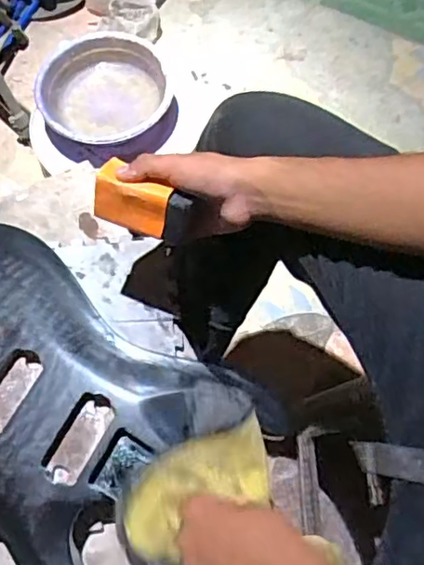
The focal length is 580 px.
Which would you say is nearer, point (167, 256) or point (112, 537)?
point (112, 537)

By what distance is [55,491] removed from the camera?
0.55 meters

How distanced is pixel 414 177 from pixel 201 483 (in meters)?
0.32

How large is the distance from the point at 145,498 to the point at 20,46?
3.674 feet

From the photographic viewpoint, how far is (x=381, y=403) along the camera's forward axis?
50.5 centimetres

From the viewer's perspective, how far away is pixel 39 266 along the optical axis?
63.4cm

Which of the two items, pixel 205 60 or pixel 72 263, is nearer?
pixel 72 263

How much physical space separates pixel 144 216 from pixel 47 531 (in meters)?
0.29

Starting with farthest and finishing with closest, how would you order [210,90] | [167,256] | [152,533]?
1. [210,90]
2. [167,256]
3. [152,533]

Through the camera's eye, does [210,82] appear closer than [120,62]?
No

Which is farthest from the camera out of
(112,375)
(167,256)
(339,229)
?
(167,256)

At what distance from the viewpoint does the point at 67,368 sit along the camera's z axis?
0.59m

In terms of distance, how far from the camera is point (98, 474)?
0.57m

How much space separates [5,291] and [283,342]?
596mm

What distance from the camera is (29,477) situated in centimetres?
55.6

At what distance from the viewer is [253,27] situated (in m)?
1.34

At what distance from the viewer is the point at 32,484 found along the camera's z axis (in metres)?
0.55

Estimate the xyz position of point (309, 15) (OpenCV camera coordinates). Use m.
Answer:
(0.238, -0.652, 1.372)

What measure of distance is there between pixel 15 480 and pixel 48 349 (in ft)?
0.40

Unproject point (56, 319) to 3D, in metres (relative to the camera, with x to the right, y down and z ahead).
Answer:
(-0.164, 0.038, 0.611)

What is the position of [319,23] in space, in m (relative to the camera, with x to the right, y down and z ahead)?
(0.261, -0.626, 1.366)

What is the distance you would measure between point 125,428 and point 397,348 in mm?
262

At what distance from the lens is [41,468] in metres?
0.56
